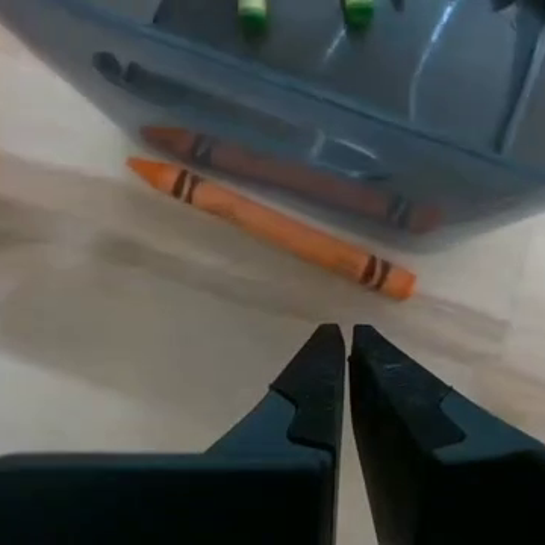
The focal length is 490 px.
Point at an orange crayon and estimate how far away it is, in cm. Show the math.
Position in the image: (273, 227)
Edge pixels: (127, 161), (413, 290)
Size in the image = sqrt((413 - 127)^2 + (290 - 161)^2) = 314 px
Real size ≈ 9.5 cm
Distance = focal length * real size / size in the image = 490 * 9.5 / 314 = 14.8 cm
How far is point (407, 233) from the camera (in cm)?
14.6
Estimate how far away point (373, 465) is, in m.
0.084
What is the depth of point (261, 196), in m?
0.153
